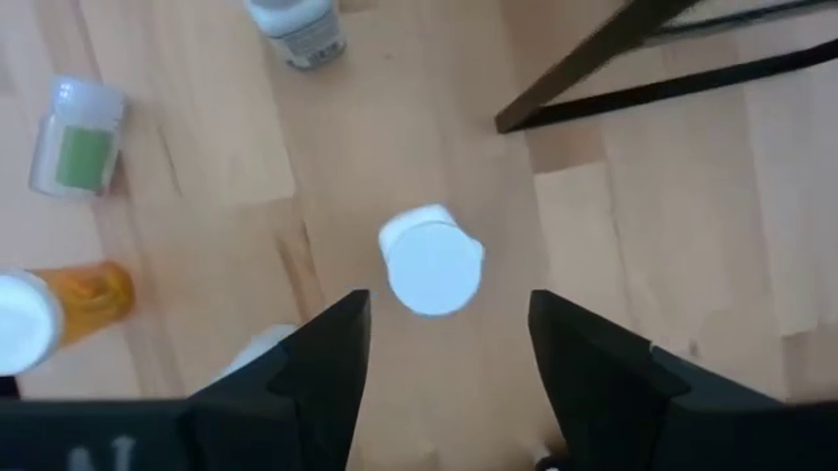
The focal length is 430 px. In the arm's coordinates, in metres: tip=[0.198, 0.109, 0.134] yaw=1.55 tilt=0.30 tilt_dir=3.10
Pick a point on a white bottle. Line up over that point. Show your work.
White bottle: at (432, 266)
Going straight down, the gripper lands at: (443, 271)
Offset right in the image ≈ -0.004 m
Offset up in the image ≈ 0.002 m
Image right, in the arm's axes = (cos(yaw), sin(yaw)) = (cos(1.55), sin(1.55)) = (0.021, 1.000)
Image up, in the arm's axes = (-sin(yaw), cos(yaw)) = (-1.000, 0.021)
Move = offset right * image right + offset up * image up = -0.004 * (0.021, 1.000) + 0.002 * (-1.000, 0.021) = (-0.002, -0.004) m
Goal = tip + move = (0.198, 0.109) + (-0.002, -0.004) = (0.196, 0.105) m
Distance to move = sqrt((-0.002)^2 + (-0.004)^2) = 0.004 m
Lined up before the move (within 0.02 m)? 0.004 < 0.02, so yes
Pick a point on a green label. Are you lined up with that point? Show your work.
Green label: at (79, 131)
Going straight down, the gripper lands at: (443, 271)
Offset right in the image ≈ -0.183 m
Offset up in the image ≈ 0.064 m
Image right, in the arm's axes = (cos(yaw), sin(yaw)) = (cos(1.55), sin(1.55)) = (0.021, 1.000)
Image up, in the arm's axes = (-sin(yaw), cos(yaw)) = (-1.000, 0.021)
Move = offset right * image right + offset up * image up = -0.183 * (0.021, 1.000) + 0.064 * (-1.000, 0.021) = (-0.068, -0.182) m
Goal = tip + move = (0.198, 0.109) + (-0.068, -0.182) = (0.130, -0.073) m
Distance to move = sqrt((-0.068)^2 + (-0.182)^2) = 0.194 m
Lined up (within 0.02 m)? 0.194 >= 0.02, so no
